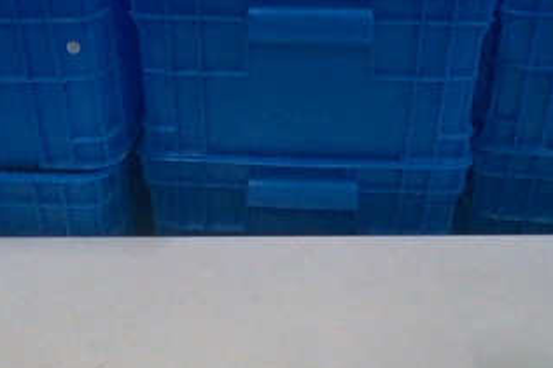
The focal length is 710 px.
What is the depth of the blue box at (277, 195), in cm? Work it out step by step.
Real size ≈ 29.1 cm
Edges: (151, 191), (455, 203)
Size in pixels = √((455 − 151)² + (203 − 191)²) = 304 px
Distance = focal length × real size ÷ size in pixels = 710 × 29.1 ÷ 304 = 68.0 cm
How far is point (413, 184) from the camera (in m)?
0.664
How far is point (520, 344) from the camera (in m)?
0.506
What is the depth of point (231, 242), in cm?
62.5
